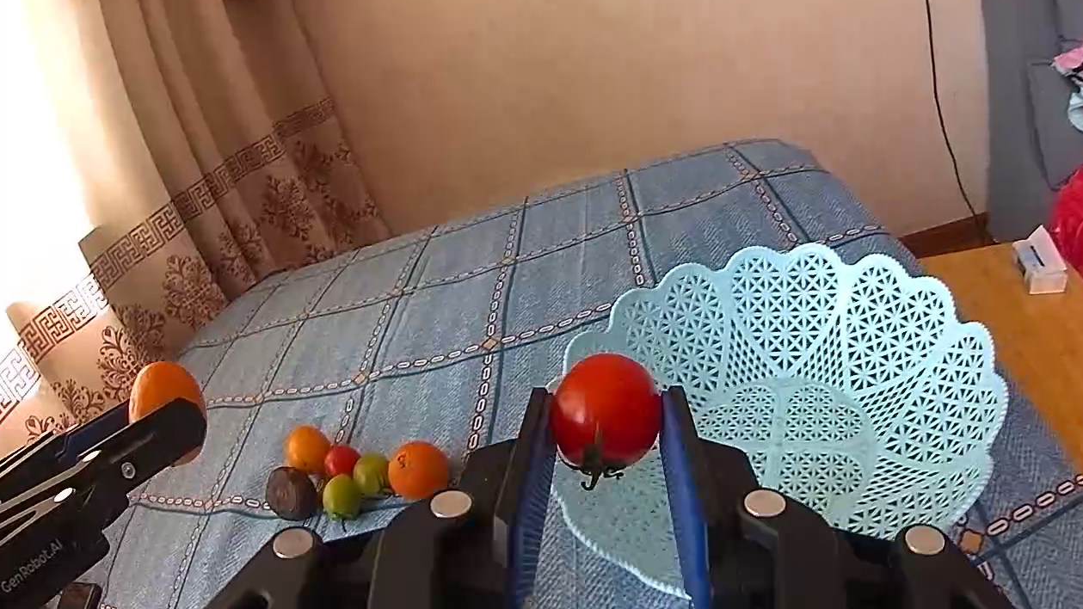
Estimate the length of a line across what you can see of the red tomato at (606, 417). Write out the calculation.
Physical size ≈ 2.6 cm
Edges: (576, 364), (633, 463)
Size in the image = √((633 − 576)² + (463 − 364)²) = 114 px
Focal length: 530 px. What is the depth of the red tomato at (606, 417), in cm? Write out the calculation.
Distance from the camera = focal length × physical size / size in the image = 530 × 2.6 / 114 = 12.1 cm
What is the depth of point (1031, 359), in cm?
69.7
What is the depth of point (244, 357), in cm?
48.8
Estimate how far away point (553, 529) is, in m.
0.258
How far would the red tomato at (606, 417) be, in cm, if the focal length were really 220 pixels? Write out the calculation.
Distance from the camera = focal length × physical size / size in the image = 220 × 2.6 / 114 = 5.0 cm
